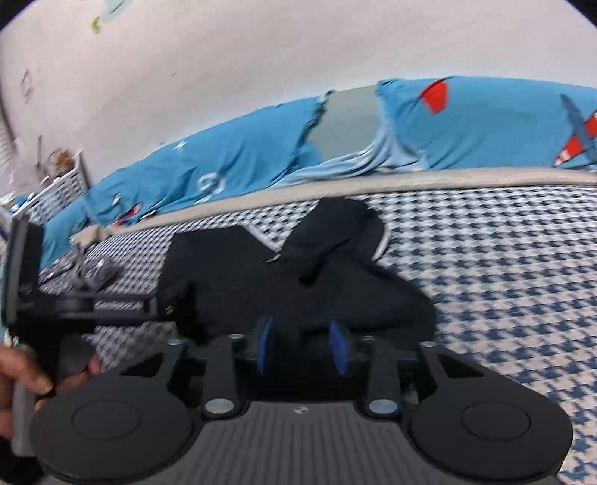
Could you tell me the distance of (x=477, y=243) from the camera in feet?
0.894

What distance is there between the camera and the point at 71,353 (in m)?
0.160

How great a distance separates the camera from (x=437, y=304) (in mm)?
237

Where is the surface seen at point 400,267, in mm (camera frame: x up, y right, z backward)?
(-9, 108, -288)

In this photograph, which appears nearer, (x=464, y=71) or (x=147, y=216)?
(x=464, y=71)

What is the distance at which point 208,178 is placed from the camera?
573 millimetres

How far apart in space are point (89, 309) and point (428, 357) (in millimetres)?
195

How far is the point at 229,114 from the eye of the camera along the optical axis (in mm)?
570

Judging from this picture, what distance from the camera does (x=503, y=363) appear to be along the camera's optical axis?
0.543ft

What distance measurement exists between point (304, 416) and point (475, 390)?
45mm

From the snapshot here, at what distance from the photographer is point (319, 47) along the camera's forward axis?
428mm

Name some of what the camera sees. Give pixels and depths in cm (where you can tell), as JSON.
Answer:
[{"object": "black garment", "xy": [291, 276]}, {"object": "pale wall", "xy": [261, 49], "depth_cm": 45.7}]

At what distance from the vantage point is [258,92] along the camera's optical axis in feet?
1.711

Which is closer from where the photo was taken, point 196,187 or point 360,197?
point 360,197

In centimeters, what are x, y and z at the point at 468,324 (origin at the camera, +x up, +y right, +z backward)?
(-5.8, 14.7, -20.7)

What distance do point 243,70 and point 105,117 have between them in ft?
1.796

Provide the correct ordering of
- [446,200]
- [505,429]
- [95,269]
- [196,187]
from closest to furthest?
[505,429], [446,200], [95,269], [196,187]

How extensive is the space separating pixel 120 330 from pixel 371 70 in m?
0.634
